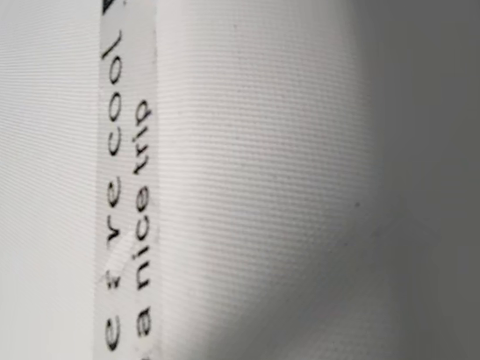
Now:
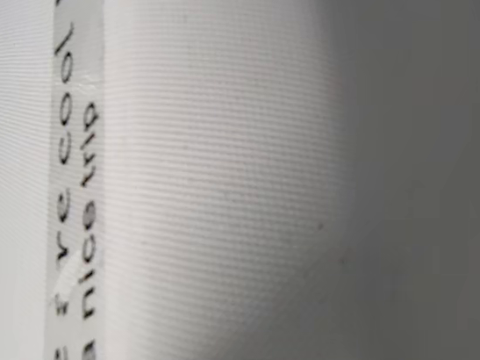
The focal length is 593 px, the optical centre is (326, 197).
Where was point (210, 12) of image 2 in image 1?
[259, 20]
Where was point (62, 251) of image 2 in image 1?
[113, 232]
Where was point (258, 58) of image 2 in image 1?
[302, 60]
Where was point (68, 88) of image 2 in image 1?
[117, 88]
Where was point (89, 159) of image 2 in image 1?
[141, 150]
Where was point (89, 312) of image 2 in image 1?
[143, 283]
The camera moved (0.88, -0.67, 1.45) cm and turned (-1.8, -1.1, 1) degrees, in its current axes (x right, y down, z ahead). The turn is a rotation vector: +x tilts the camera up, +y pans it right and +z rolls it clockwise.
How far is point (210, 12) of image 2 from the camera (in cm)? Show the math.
Match in image 1: (259, 20)
Lens distortion: small, but non-square pixels can throw off triangulation
Depth by eye ≈ 10.6 cm
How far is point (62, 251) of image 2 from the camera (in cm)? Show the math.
Match in image 1: (113, 232)
Lens distortion: small
With the camera's turn undone = (113, 232) rotated by (1.8, 1.1, -1) degrees = (127, 217)
Parallax in x = 127 - 62 = 65 px
Pixels from centre = 127 - 326 = -199 px
Depth = (focal length × move right - pixels from centre × move ahead) / parallax = (593 × 0.88 - (-199) × 1.45) / 65 = (521.84 - (-288.55)) / 65 = 810.39 / 65 = 12.5 cm
